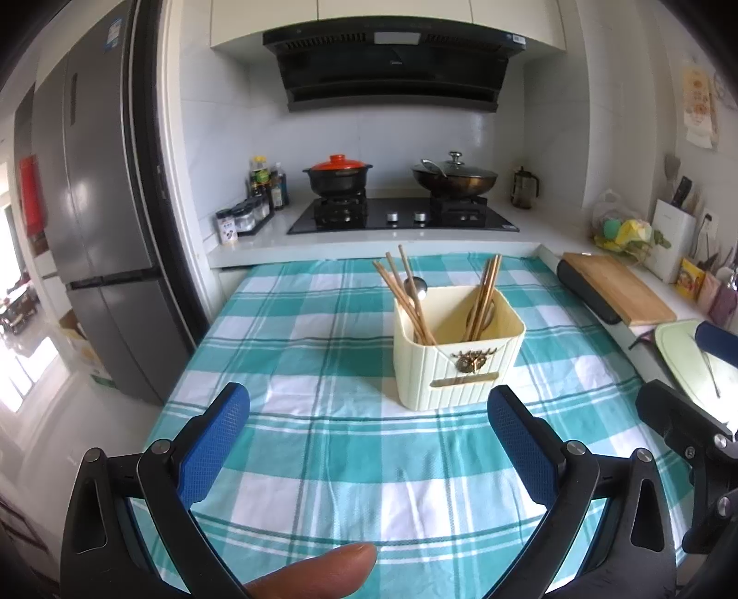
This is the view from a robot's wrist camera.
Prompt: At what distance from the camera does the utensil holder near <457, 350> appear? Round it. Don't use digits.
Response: Thirty-one centimetres.

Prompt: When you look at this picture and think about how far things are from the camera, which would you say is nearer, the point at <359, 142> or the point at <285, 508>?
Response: The point at <285, 508>.

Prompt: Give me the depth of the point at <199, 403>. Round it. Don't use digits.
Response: Thirty-eight centimetres.

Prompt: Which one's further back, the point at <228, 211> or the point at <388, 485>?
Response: The point at <228, 211>.

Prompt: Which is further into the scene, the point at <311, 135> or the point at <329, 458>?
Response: The point at <311, 135>.

